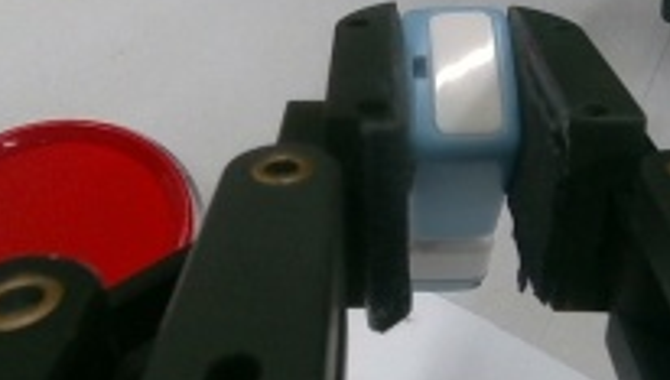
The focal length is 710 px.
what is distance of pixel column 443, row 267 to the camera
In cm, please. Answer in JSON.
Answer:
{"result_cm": 12.4}
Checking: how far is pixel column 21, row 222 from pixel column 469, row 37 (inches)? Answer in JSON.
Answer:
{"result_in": 6.0}
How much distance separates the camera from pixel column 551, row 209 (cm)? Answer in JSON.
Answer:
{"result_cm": 8.6}
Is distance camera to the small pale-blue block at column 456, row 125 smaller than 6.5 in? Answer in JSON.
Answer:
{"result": true}
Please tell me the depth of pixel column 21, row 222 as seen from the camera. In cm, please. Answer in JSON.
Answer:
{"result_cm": 20.7}
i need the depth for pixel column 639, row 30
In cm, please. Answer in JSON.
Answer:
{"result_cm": 31.2}
